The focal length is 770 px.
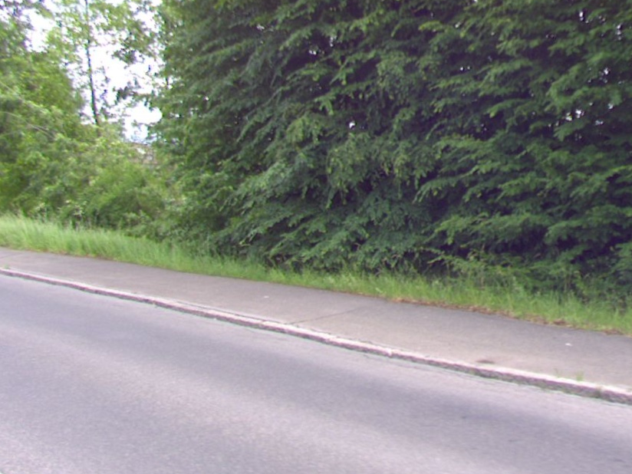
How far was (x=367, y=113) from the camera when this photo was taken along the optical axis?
41.3 feet

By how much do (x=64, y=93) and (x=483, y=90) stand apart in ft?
61.3

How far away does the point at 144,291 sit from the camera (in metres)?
11.8

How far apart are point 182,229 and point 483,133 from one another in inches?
312

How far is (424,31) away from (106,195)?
42.3ft

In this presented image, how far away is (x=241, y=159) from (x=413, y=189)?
3.78m

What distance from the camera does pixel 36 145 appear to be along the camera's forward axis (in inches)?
914

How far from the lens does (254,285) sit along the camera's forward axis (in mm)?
11888

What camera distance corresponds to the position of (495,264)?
36.6 feet

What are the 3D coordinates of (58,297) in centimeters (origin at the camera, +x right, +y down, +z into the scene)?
(-361, 80, 1198)

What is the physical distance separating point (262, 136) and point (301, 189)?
116cm

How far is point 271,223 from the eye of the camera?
42.7ft

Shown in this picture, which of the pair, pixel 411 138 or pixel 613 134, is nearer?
pixel 613 134

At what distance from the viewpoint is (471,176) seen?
432 inches

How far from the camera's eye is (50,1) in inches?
1136

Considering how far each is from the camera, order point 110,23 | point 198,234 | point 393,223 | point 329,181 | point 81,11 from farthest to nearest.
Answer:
point 110,23, point 81,11, point 198,234, point 329,181, point 393,223

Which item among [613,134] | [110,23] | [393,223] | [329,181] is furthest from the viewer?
[110,23]

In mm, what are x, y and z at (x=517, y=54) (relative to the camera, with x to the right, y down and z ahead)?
(2831, -2509, 10409)

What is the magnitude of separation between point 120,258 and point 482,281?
790 cm

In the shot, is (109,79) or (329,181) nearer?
(329,181)

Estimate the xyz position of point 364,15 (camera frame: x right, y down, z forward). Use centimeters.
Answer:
(76, -337, 1185)

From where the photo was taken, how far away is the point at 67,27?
28.9 meters
